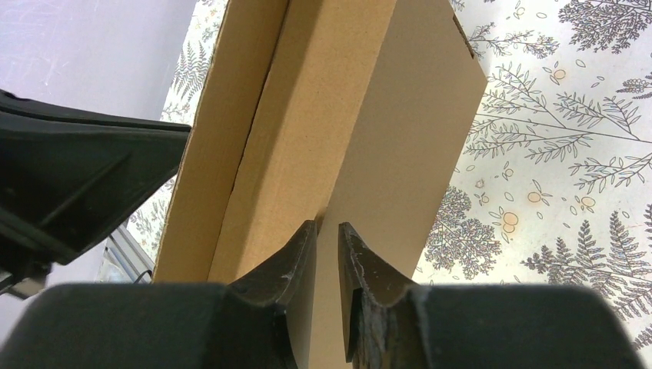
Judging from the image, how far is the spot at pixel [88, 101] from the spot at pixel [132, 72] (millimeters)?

approx 83 mm

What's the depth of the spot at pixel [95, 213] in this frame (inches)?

It's 6.5 in away.

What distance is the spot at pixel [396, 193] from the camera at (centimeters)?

Its depth is about 20.5 cm.

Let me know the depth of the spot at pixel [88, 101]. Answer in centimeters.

It's 53.0 cm away.

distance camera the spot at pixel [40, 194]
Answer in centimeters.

14.9 cm from the camera.

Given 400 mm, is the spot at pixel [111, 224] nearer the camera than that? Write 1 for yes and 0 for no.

1

